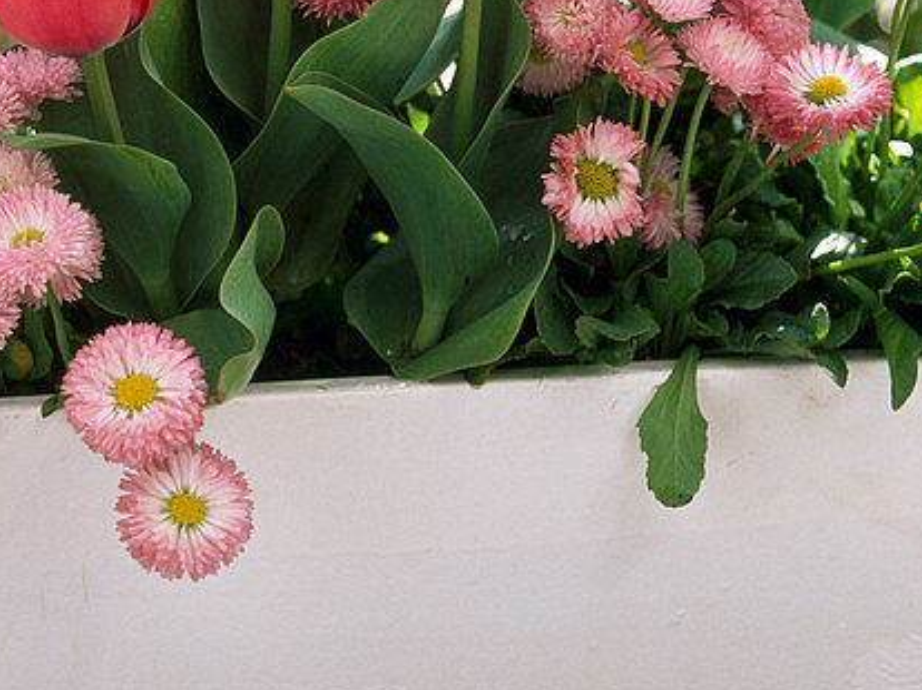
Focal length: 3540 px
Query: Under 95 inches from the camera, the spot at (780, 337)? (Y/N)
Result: Y
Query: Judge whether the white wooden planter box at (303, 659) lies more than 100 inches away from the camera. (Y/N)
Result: N
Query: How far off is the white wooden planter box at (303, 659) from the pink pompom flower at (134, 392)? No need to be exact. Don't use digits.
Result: Six inches
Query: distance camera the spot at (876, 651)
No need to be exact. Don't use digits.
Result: Forty-two inches
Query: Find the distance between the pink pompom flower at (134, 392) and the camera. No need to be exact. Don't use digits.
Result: Thirty-five inches
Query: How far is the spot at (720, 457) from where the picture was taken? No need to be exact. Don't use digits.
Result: Forty inches
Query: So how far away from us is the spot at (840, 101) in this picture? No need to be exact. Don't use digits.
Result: Thirty-eight inches
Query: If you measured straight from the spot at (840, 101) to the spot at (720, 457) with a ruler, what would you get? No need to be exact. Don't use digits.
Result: Five inches
